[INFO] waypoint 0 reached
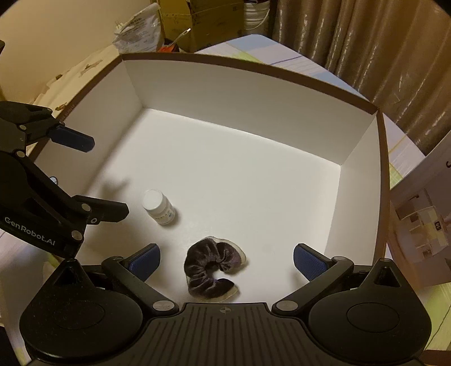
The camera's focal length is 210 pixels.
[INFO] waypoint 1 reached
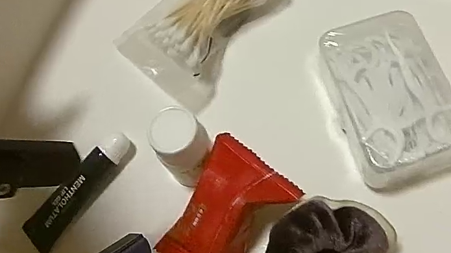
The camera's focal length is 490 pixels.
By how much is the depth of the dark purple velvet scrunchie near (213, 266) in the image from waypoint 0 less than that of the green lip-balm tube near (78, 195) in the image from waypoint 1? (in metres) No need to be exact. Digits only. 0.03
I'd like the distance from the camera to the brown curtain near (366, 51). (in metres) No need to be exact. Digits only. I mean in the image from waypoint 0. 0.79
